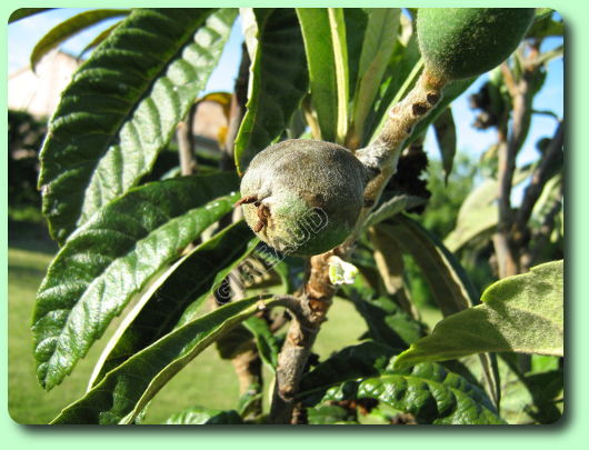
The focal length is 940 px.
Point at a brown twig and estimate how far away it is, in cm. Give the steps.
Position in the image: (320, 262)
Edge pixels: (270, 419), (427, 72)
Apparent span = √((427 - 270)² + (419 - 72)²) = 381 px
Physical span ≈ 11.1 cm
Distance = focal length · physical span / apparent span = 940 · 11.1 / 381 = 27.4 cm
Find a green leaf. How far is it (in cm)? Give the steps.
Position in the image: (126, 108)
Edge pixels: (46, 217), (199, 10)
Apparent span = √((199 - 46)² + (217 - 10)²) = 257 px
Physical span ≈ 8.4 cm
Distance = focal length · physical span / apparent span = 940 · 8.4 / 257 = 30.7 cm
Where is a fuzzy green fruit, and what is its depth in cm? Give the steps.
Position in the image: (303, 196)
Edge pixels: (243, 211), (366, 177)
Apparent span = √((366 - 243)² + (211 - 177)²) = 128 px
Physical span ≈ 3.0 cm
Distance = focal length · physical span / apparent span = 940 · 3.0 / 128 = 22.0 cm
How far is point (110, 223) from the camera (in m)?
0.286
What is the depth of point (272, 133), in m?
0.285
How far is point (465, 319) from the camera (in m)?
0.262
